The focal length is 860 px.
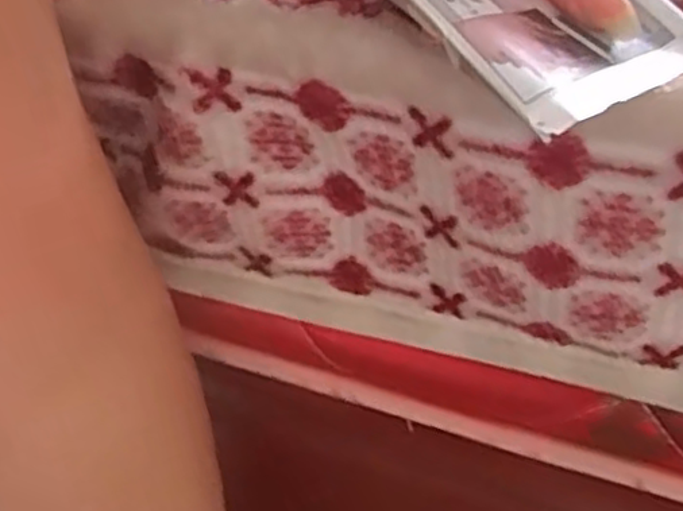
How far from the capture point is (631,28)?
0.23 metres

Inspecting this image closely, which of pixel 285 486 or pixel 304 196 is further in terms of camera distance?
pixel 285 486

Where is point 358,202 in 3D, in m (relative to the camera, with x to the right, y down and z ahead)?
(0.006, -0.018, 0.298)

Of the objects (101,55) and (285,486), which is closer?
(101,55)

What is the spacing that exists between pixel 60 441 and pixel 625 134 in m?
0.19

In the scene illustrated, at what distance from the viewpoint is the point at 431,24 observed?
8.77 inches

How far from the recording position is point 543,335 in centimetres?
29.3

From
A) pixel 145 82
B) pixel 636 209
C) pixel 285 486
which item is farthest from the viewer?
pixel 285 486

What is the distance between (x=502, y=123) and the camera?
23.9 cm

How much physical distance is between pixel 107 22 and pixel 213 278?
10.7 cm

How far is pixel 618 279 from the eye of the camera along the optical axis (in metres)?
0.26

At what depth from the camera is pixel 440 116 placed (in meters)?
0.25

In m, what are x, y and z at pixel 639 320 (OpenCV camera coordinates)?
(0.094, 0.020, 0.268)

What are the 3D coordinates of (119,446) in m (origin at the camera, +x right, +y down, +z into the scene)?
(-0.074, 0.064, 0.296)

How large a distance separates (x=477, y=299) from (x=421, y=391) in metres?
0.07

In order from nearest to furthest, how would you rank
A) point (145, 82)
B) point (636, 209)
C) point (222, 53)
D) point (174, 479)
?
point (636, 209)
point (222, 53)
point (145, 82)
point (174, 479)

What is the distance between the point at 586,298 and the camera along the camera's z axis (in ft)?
0.88

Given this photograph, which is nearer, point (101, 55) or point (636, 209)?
point (636, 209)

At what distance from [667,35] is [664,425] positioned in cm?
14.2

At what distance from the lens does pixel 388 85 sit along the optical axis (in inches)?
9.96

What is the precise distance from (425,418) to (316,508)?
138mm

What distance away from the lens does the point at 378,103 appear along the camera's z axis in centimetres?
25.8

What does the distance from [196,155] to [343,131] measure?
0.06 metres
